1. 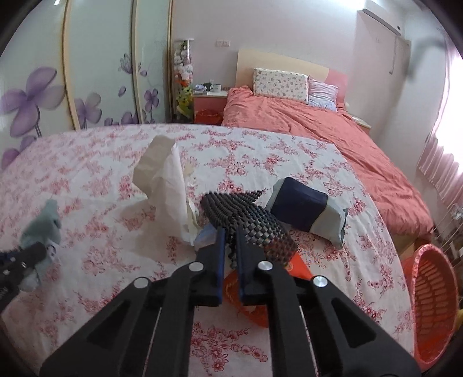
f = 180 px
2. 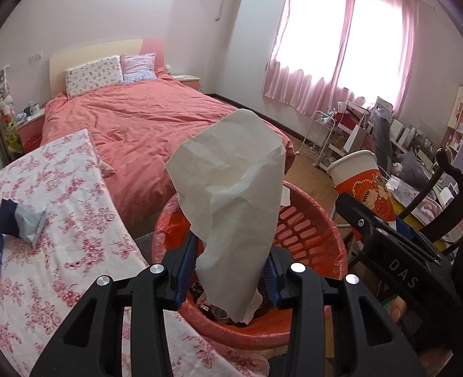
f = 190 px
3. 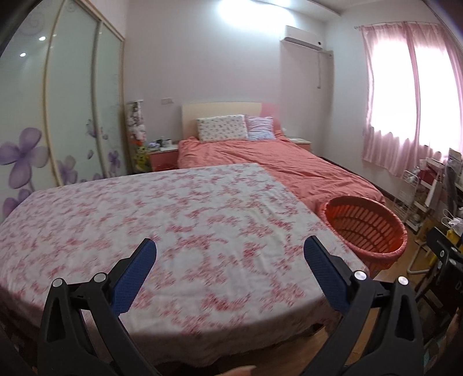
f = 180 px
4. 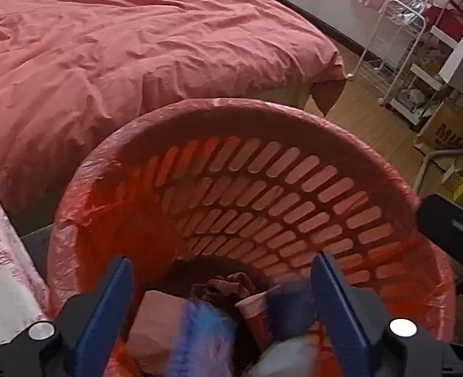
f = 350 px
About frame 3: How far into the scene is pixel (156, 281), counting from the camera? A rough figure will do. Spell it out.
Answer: two hundred twenty-six millimetres
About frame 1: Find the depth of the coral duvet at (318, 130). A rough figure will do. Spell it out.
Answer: one thousand two hundred ten millimetres
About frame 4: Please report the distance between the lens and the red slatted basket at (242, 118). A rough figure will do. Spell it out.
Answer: two hundred ninety-three millimetres
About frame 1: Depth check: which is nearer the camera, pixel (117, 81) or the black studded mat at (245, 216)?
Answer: the black studded mat at (245, 216)
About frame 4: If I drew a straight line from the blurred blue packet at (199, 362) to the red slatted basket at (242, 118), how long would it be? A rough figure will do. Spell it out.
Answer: two hundred twenty millimetres
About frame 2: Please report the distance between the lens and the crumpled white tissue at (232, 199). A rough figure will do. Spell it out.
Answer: eighty-seven millimetres
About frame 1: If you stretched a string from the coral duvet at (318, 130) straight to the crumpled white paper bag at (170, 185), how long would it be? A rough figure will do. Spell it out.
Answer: one thousand three hundred sixty-three millimetres
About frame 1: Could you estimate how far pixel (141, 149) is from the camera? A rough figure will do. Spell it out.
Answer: three hundred thirteen millimetres
